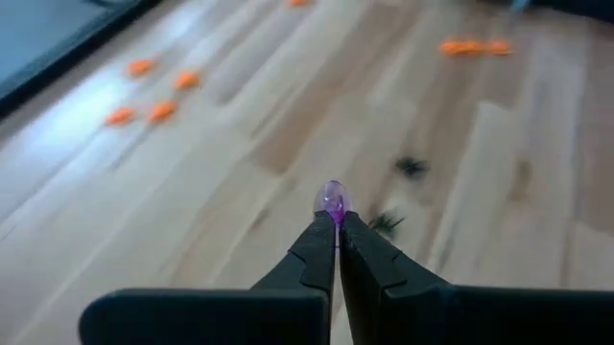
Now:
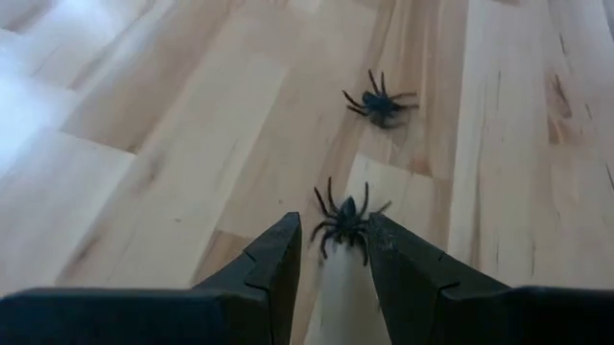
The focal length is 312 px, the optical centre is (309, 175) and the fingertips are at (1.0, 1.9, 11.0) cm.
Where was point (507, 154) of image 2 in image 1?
[479, 203]
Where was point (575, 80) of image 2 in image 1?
[538, 165]
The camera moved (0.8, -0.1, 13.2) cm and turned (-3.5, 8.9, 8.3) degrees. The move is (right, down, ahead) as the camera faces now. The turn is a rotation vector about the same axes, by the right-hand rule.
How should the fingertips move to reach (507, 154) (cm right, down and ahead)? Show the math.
Same point in image 1: (479, 203)
Lens distortion: small
Without the rotation = (479, 203) rotated by (3.5, -8.9, -8.3) degrees = (421, 163)
Disparity in x = 421 − 507 = -86 px
Pixels from centre = 421 − 309 = 112 px
Depth = (focal length × move right − pixels from centre × move ahead) / disparity = (312 × 0.8 − 112 × 13.2) / (-86) = (249.6 − 1478.4) / (-86) = -1228.8 / (-86) = 14.3 cm
Right of the camera = (x − centre x) × depth / focal length = (507 − 309) × 14.3 / 312 = 9.1 cm
Down from the camera = (y − centre y) × depth / focal length = (154 − 175) × 14.3 / 312 = -1.0 cm
Offset = (right, down, depth) − fingertips = (9.1, -1.0, 14.3) − (1.0, 1.9, 11.0) = (8.1, -2.9, 3.3) cm
Between the fingers? no
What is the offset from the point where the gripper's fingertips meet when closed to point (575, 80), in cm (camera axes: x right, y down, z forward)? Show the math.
Same point in image 1: (538, 165)
Lens distortion: small
Without the rotation = (538, 165) rotated by (3.5, -8.9, -8.3) degrees = (467, 121)
Disparity in x = 467 − 575 = -108 px
Pixels from centre = 467 − 309 = 158 px
Depth = (focal length × move right − pixels from centre × move ahead) / disparity = (312 × 0.8 − 158 × 13.2) / (-108) = (249.6 − 2085.6) / (-108) = -1836 / (-108) = 17.0 cm
Right of the camera ≈ 14.7 cm
Down from the camera ≈ -5.2 cm
Offset = (right, down, depth) − fingertips = (14.7, -5.2, 17.0) − (1.0, 1.9, 11.0) = (13.7, -7.1, 6.0) cm
Between the fingers? no
